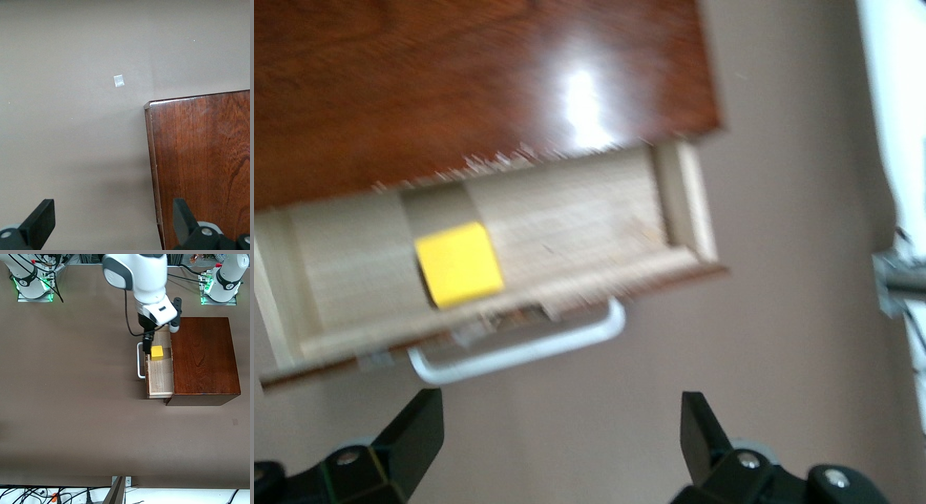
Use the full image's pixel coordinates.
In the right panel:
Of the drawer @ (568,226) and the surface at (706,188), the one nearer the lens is the drawer @ (568,226).
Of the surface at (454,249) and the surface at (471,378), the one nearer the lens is the surface at (454,249).
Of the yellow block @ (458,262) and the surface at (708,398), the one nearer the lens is the yellow block @ (458,262).
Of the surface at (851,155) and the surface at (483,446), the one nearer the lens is the surface at (483,446).
